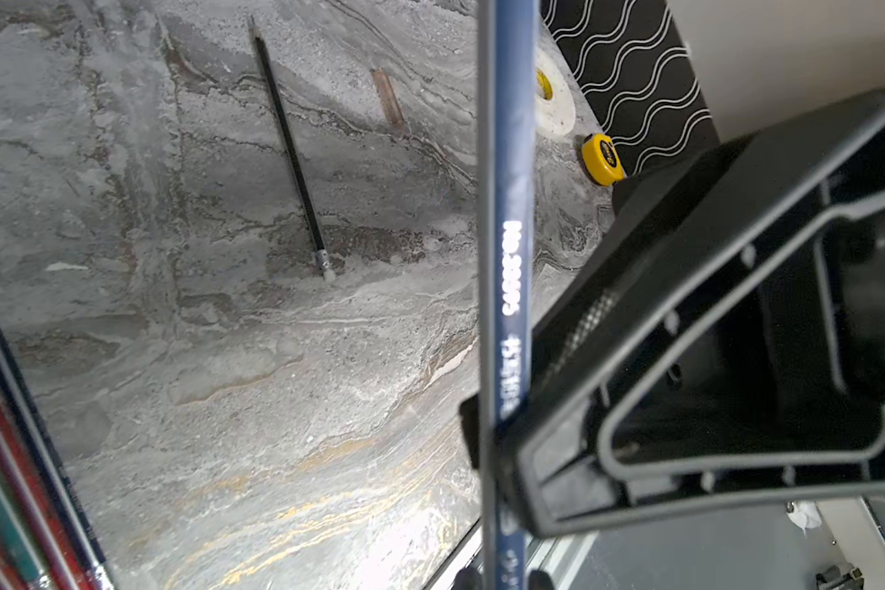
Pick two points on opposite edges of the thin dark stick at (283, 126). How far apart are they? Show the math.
True size ≈ 18.4 cm
Edge pixels: (251, 19), (329, 280)
Apparent size = √((329 - 251)² + (280 - 19)²) = 272 px
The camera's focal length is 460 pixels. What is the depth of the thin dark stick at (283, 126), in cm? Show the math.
Depth = focal length · true size / apparent size = 460 · 18.4 / 272 = 31.1 cm
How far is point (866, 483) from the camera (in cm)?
8.4
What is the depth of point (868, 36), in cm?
8.9
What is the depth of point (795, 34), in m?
0.10
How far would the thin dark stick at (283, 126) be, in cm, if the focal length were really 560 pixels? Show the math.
Depth = focal length · true size / apparent size = 560 · 18.4 / 272 = 37.9 cm
